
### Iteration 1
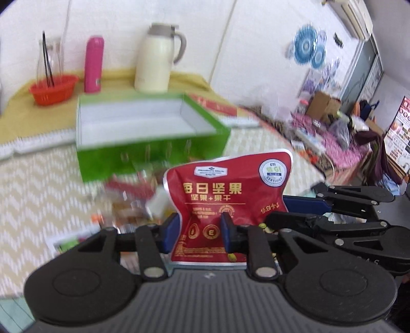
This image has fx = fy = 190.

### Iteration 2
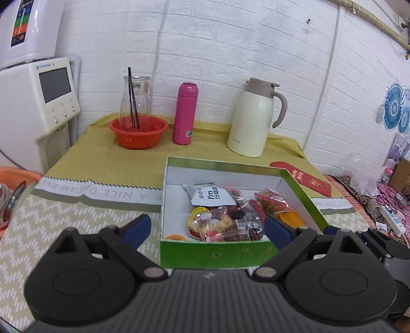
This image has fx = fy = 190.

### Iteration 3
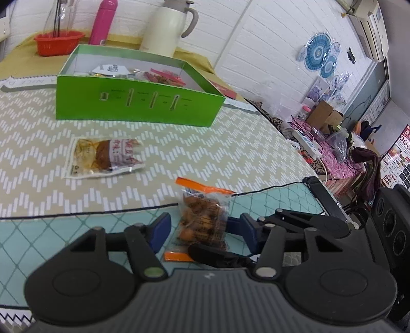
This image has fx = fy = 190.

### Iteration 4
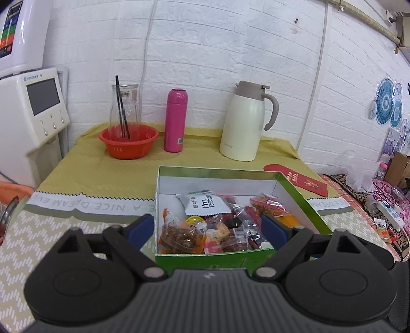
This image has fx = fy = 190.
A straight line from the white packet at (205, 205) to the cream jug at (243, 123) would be 34.1 cm long.
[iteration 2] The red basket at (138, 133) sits 47.4 cm from the camera.
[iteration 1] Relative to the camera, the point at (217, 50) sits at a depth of 75.7 cm.
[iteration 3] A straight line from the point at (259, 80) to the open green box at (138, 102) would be 92.8 cm long.
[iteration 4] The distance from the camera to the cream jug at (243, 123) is 57.7 cm.
